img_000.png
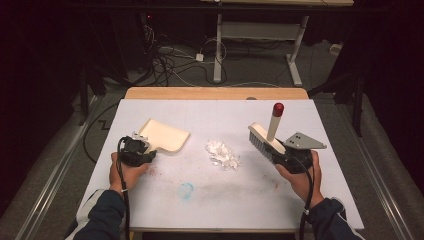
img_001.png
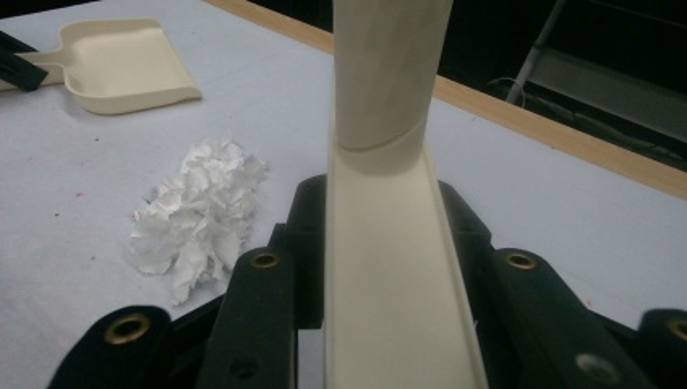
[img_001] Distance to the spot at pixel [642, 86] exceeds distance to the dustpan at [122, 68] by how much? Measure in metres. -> My estimate is 0.922 metres.
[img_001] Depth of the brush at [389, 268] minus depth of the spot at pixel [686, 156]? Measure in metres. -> Around -1.307 metres, I think.
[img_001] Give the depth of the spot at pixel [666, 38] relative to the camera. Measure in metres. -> The spot at pixel [666, 38] sits about 1.167 metres away.
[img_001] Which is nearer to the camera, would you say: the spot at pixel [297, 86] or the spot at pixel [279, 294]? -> The spot at pixel [279, 294].
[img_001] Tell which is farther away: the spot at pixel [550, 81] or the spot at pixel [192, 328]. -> Looks like the spot at pixel [550, 81].
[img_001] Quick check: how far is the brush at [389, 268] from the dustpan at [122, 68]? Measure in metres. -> Estimated: 0.399 metres.
